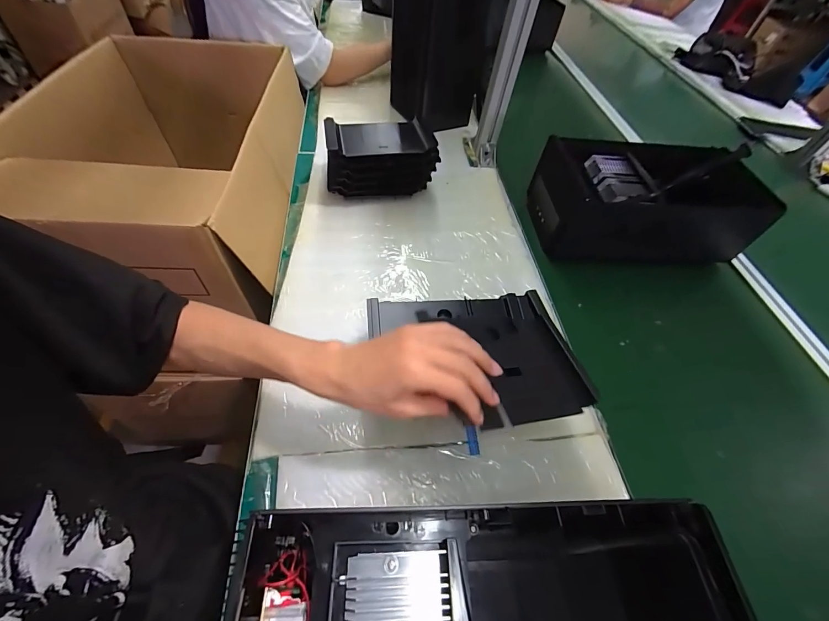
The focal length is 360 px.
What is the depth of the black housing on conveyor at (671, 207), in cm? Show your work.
Edge pixels: (526, 197), (786, 207)
True size ~ 47.7 cm
Apparent size = sqrt((786 - 526)**2 + (207 - 197)**2) = 260 px
Distance = focal length * true size / apparent size = 360 * 47.7 / 260 = 66.0 cm
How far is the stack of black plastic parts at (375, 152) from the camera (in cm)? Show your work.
Edge pixels: (327, 158), (440, 158)
True size ~ 21.2 cm
Apparent size = 440 - 327 = 113 px
Distance = focal length * true size / apparent size = 360 * 21.2 / 113 = 67.5 cm
